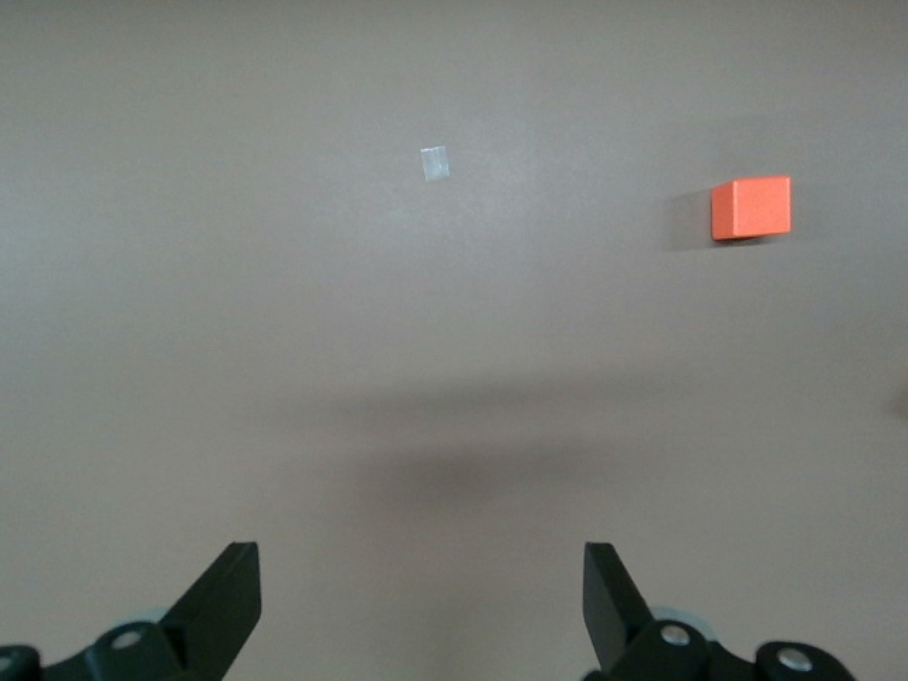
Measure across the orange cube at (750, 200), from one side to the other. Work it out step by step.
True size ≈ 5.0 cm
Edge pixels: (749, 177), (752, 235)
Size in pixels = √((752 − 749)² + (235 − 177)²) = 58 px
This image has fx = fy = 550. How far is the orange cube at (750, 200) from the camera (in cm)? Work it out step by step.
Distance = focal length × true size ÷ size in pixels = 550 × 5.0 ÷ 58 = 47.4 cm
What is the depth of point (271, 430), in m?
0.560
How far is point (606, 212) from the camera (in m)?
0.519
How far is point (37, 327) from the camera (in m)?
0.556
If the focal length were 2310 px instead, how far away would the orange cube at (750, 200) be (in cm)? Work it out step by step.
Distance = focal length × true size ÷ size in pixels = 2310 × 5.0 ÷ 58 = 199.1 cm
